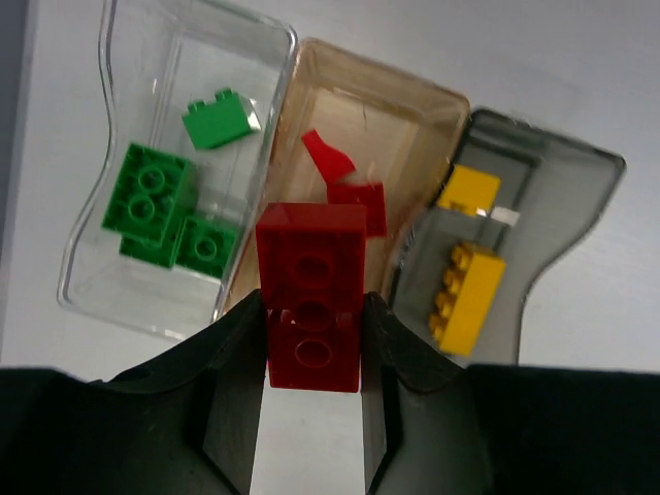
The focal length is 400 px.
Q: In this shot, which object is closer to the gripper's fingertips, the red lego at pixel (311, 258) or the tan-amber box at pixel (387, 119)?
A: red lego
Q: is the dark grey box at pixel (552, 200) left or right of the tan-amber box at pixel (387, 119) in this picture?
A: right
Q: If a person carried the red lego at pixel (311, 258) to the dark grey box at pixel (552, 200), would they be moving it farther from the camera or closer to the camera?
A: farther
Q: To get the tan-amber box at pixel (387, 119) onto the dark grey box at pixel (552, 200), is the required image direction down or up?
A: down
